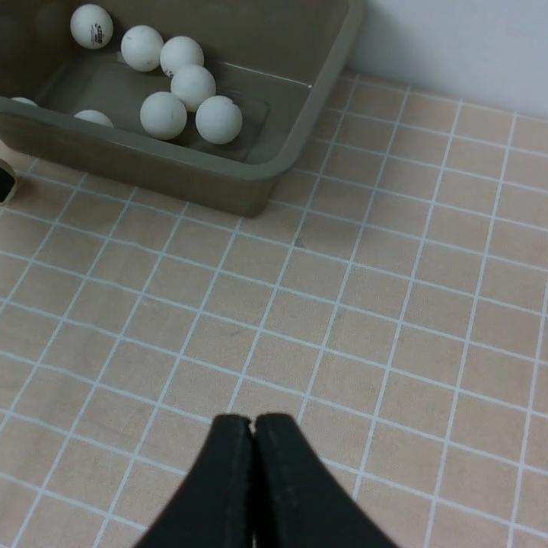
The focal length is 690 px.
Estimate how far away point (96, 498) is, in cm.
44.6
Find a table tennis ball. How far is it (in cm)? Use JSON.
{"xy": [163, 109], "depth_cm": 58.2}
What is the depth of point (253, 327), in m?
0.51
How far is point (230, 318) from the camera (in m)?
0.51
